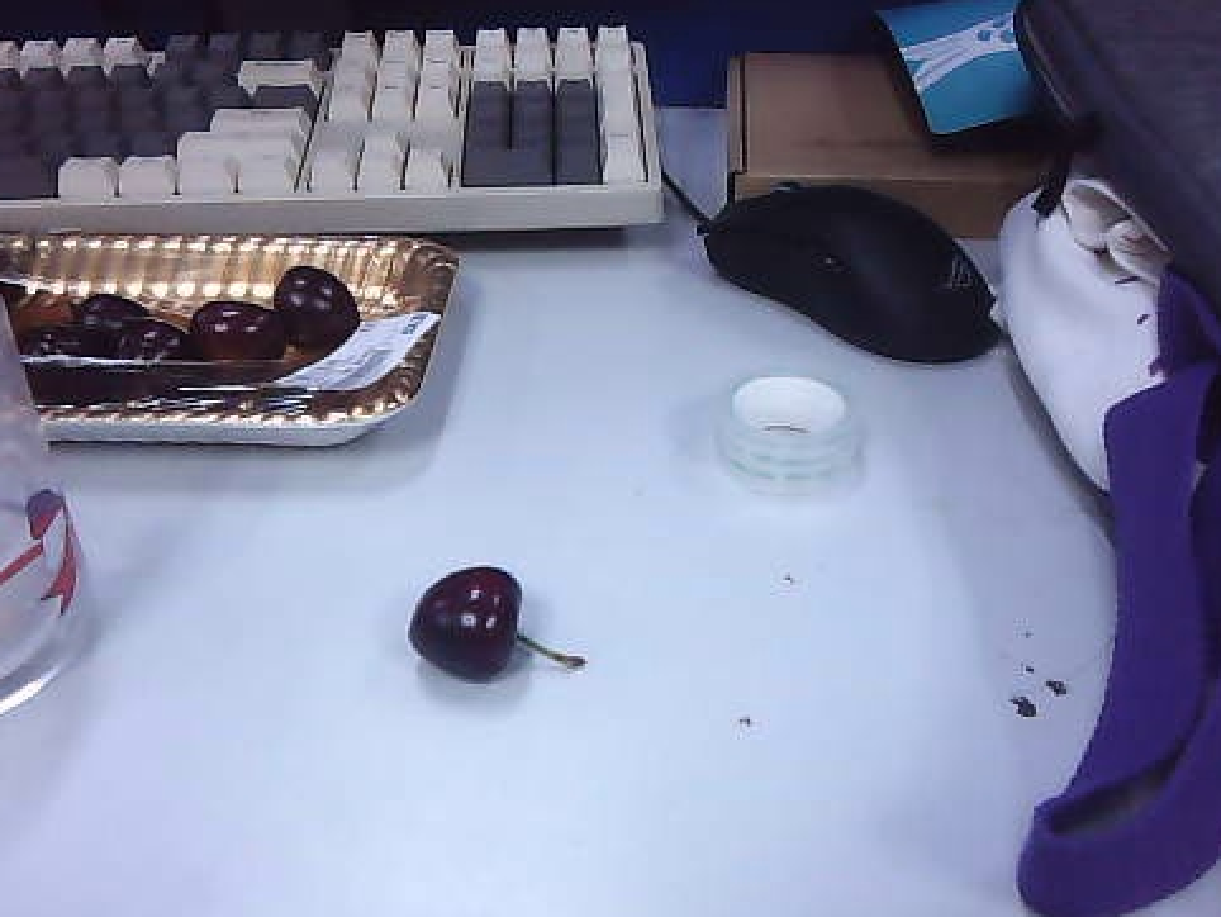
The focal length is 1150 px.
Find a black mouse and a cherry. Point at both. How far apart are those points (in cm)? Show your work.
Black mouse: at (862, 269), depth ≈ 42.3 cm
Cherry: at (469, 624), depth ≈ 28.1 cm
Gap in the image plane ≈ 17.1 cm
Depth gap = 42.3 − 28.1 = 14.2 cm
Straight-line distance = √(gap in the image plane² + depth gap²) = √(17.1² + 14.2²) = 22.2 cm
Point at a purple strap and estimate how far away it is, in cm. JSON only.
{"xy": [1179, 670], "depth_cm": 25.5}
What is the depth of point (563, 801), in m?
0.261
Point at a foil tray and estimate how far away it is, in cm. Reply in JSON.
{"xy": [368, 376], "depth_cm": 37.0}
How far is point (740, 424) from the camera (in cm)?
36.5
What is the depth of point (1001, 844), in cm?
25.3
